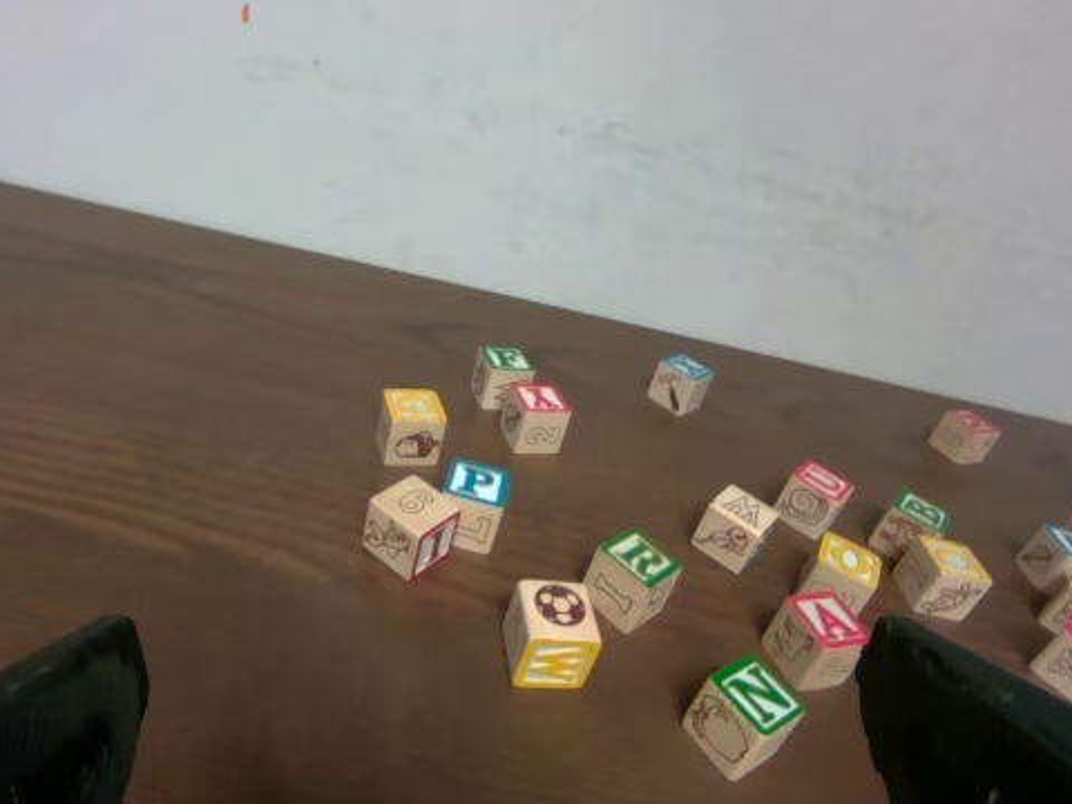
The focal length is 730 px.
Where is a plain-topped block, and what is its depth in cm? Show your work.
Location: (738, 521)
Endpoints: (715, 559), (752, 498)
Apparent size = √((752 − 715)² + (559 − 498)²) = 71 px
True size ≈ 3.8 cm
Distance = focal length × true size ÷ apparent size = 730 × 3.8 ÷ 71 = 39.1 cm
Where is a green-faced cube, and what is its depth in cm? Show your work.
Location: (916, 517)
Endpoints: (892, 559), (928, 502)
Apparent size = √((928 − 892)² + (559 − 502)²) = 67 px
True size ≈ 4.0 cm
Distance = focal length × true size ÷ apparent size = 730 × 4.0 ÷ 67 = 43.6 cm
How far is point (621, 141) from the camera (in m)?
0.555
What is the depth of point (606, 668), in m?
0.310
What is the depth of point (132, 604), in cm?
28.0
